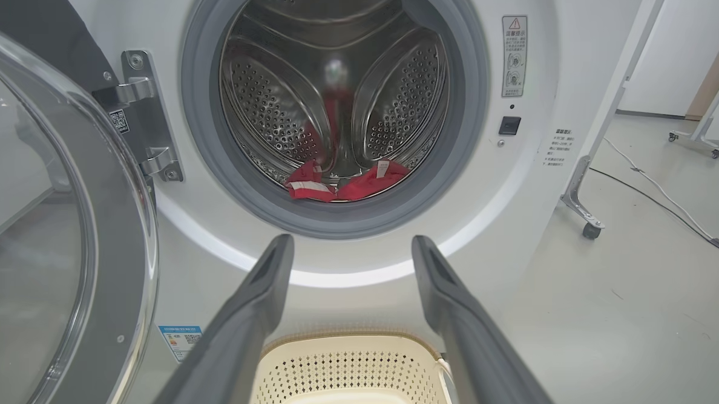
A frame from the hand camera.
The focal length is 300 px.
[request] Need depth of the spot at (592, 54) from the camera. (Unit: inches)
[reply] 10.6in
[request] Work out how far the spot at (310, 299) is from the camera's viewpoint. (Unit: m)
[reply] 0.422m
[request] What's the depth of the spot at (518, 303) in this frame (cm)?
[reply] 68.1cm
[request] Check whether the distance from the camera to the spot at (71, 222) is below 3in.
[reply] no
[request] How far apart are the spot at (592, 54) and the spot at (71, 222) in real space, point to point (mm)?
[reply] 457mm
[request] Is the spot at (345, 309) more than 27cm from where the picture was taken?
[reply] yes
